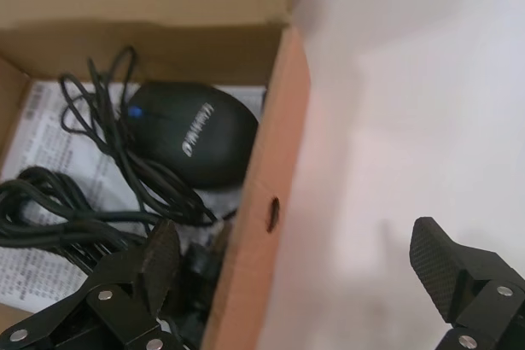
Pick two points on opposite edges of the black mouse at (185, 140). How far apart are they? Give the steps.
Actual span ≈ 5.4 cm
Edge pixels: (176, 173), (201, 84)
Span in the image = √((201 − 176)² + (173 − 84)²) = 92 px
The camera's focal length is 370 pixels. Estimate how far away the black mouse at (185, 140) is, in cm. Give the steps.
Distance from the camera = focal length × actual span / span in the image = 370 × 5.4 / 92 = 21.7 cm
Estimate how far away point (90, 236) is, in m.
0.207
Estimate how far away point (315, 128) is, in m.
0.221
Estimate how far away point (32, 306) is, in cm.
24.4
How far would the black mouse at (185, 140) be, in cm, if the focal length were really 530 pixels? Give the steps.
Distance from the camera = focal length × actual span / span in the image = 530 × 5.4 / 92 = 31.1 cm
